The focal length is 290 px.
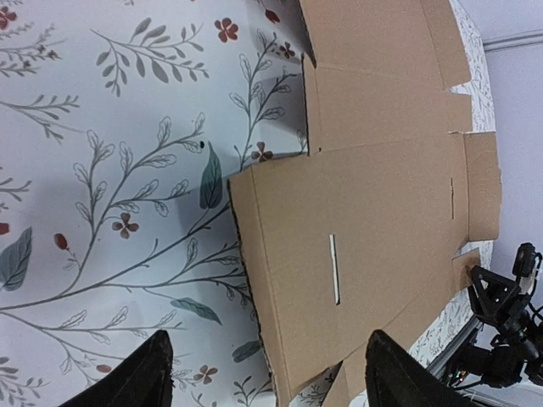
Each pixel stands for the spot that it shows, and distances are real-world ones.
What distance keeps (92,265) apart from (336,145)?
0.568ft

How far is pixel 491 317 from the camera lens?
1.025 feet

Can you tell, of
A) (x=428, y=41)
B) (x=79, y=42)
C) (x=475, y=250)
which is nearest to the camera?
(x=79, y=42)

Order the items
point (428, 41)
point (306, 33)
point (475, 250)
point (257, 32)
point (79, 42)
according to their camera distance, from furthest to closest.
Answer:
1. point (475, 250)
2. point (428, 41)
3. point (306, 33)
4. point (257, 32)
5. point (79, 42)

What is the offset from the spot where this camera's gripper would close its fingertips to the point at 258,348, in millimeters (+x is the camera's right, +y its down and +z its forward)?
(-7, 47, 83)

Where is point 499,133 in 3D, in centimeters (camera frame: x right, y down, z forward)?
(61.3, -17.5, 58.8)

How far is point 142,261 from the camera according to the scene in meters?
0.133

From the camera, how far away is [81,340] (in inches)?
4.46

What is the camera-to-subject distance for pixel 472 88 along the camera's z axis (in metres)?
0.432

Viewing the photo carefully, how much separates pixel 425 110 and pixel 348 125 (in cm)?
15.2

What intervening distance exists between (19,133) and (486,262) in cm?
78.2

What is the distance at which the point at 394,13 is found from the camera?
0.257m

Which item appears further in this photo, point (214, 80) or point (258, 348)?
point (258, 348)

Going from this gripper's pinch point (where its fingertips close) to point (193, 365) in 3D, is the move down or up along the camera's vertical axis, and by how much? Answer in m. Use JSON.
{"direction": "down", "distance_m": 0.046}

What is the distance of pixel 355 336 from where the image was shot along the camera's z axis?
0.231m

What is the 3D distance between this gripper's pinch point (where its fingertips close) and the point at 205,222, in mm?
79

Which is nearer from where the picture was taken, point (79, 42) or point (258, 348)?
point (79, 42)

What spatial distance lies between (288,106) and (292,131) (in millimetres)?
16

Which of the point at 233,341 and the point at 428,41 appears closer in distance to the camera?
the point at 233,341

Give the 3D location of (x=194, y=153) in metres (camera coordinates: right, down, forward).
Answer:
(-0.039, -0.024, 0.147)

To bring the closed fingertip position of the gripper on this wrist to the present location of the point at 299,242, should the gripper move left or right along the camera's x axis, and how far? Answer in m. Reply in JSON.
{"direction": "right", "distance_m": 0.019}

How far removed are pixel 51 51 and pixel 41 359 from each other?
15.2cm

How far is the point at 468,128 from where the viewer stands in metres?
0.347

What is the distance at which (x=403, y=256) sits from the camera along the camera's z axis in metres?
0.269

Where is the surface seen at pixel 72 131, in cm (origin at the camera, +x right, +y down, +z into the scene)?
(-9.1, -3.2, 11.0)

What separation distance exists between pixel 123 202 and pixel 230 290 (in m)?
0.078

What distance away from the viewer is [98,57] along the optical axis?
113 millimetres
